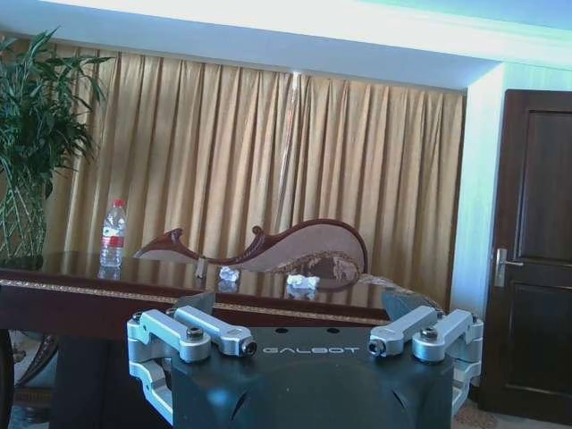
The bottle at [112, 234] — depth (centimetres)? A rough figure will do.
104 centimetres
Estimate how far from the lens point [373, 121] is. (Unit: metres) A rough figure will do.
3.11 metres
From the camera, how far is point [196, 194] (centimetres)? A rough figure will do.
300 centimetres
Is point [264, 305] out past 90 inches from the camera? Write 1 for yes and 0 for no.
0
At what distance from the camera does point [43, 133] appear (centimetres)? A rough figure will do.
223 centimetres
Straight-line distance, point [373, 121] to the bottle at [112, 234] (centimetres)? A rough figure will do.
261 centimetres
